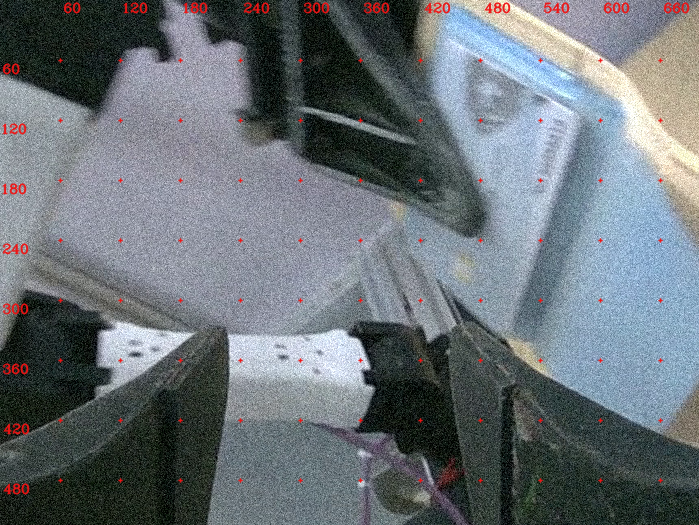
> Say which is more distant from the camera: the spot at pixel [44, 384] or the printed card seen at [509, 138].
The spot at pixel [44, 384]
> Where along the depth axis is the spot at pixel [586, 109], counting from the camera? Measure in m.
Approximately 0.161 m
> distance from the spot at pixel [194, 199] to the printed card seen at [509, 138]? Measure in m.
Approximately 0.574 m
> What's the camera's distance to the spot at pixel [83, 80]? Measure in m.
Approximately 0.283 m
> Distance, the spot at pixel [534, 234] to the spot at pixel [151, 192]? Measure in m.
Approximately 0.580 m
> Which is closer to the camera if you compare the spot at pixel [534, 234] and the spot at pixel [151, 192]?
The spot at pixel [534, 234]
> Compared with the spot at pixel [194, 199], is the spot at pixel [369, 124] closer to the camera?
Yes
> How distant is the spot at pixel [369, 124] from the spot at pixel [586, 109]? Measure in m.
Approximately 0.082 m
